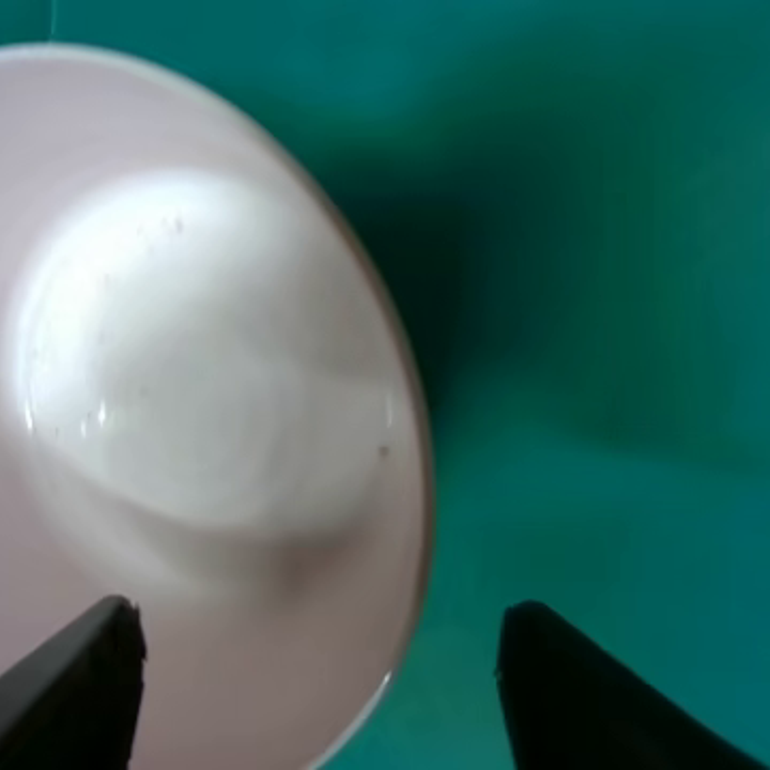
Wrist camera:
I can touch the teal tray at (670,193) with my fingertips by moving 2 in to the right, 2 in up and 2 in forward.
